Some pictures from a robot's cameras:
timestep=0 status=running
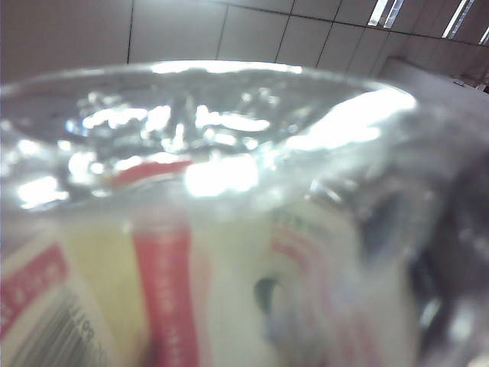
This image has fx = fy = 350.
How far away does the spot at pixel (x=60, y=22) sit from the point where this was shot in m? 1.16 m
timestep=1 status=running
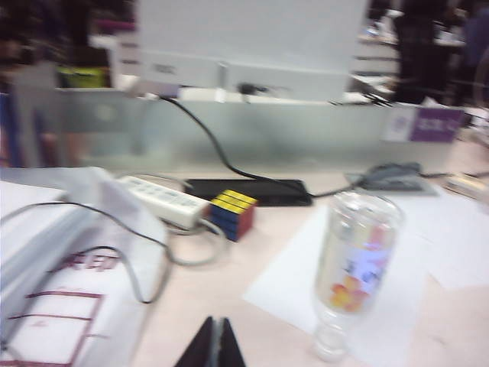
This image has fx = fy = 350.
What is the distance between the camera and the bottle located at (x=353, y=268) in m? 0.31 m
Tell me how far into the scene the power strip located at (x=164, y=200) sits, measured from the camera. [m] 0.59 m
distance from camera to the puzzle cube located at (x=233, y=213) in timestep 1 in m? 0.55 m
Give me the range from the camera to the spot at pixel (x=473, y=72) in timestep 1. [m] 2.81 m
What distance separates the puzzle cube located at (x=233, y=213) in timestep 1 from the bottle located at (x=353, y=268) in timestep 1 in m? 0.27 m
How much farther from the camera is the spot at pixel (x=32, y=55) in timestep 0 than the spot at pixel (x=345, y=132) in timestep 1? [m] 0.35 m
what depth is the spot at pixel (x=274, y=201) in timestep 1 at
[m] 0.68 m
